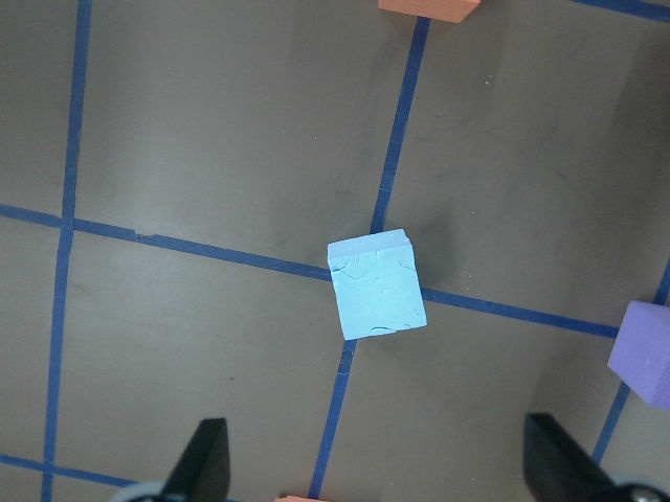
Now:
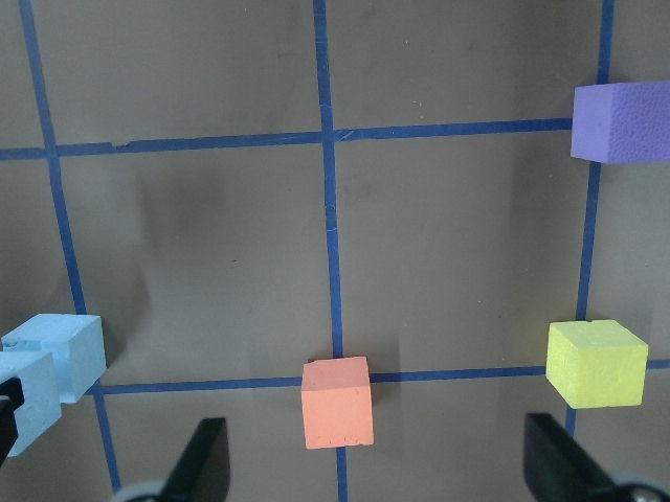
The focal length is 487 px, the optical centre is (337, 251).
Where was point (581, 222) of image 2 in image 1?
[599, 428]
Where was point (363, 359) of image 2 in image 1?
out of view
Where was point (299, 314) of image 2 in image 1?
[286, 447]
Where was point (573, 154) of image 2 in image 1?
[610, 365]
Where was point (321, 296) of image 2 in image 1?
[314, 435]
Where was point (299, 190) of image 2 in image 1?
[320, 327]
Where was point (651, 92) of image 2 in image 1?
out of view
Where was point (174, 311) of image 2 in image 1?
[154, 412]
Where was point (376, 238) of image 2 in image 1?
[386, 393]
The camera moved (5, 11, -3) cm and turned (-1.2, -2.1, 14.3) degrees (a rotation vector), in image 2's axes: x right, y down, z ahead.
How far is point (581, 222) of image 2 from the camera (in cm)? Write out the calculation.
Same point in image 1: (599, 428)
Lens distortion: small
Corrected for the turn = (599, 428) rotated by (1.2, 2.1, -14.3) degrees = (656, 347)
Parallax in y = 347 − 222 = 125 px
Pixels from centre = 347 − 251 = 96 px
Depth = (focal length × move down − pixels from centre × move ahead) ÷ parallax = (487 × 11 − 96 × (-3)) ÷ 125 = (5357 − (-288)) ÷ 125 = 5645 ÷ 125 = 45.2 cm
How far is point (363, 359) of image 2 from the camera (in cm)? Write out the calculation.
Same point in image 1: out of view, so can't triangulate
Depth ≈ 47.5 cm
